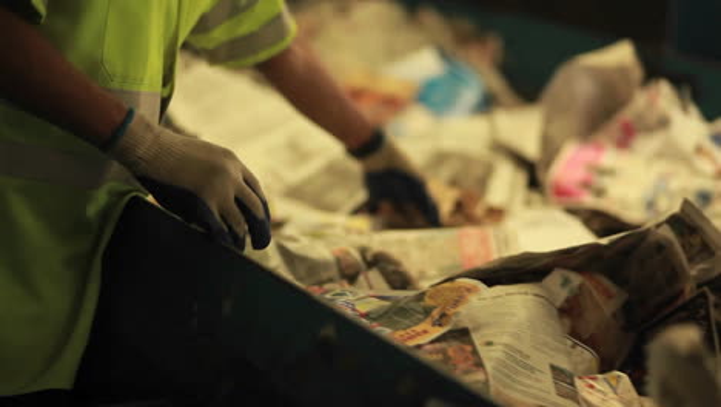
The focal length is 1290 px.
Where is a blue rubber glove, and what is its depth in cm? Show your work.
Position in the image: (194, 181)
Endpoints: (119, 130), (270, 233)
Span in the image = √((270 − 119)² + (233 − 130)²) = 183 px
Physical span ≈ 19.0 cm
Depth = focal length × physical span / span in the image = 1290 × 19.0 / 183 = 133.9 cm
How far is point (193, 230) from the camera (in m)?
1.351
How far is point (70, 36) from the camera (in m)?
1.325
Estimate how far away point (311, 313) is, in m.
1.244
